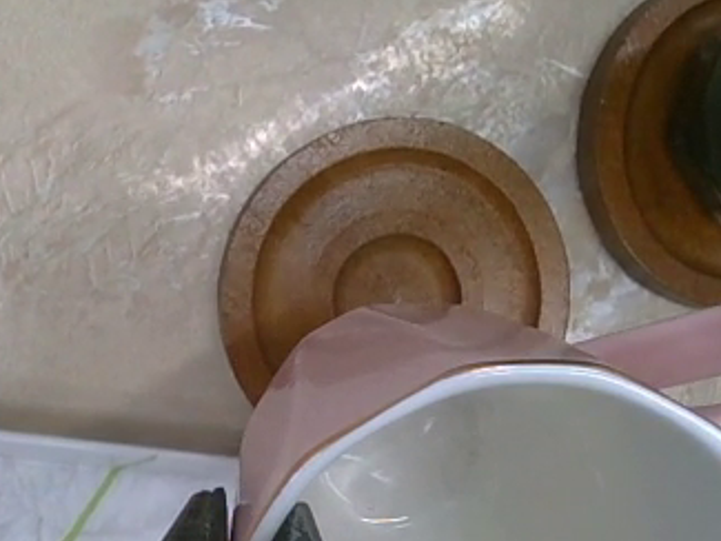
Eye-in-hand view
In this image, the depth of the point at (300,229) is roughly 0.257 meters.
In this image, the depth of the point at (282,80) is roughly 0.262 meters.
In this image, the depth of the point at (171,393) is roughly 0.257 meters.
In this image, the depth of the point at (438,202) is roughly 0.267 meters.
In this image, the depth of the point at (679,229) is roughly 0.284 meters.
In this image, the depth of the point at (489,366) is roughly 0.115 meters.
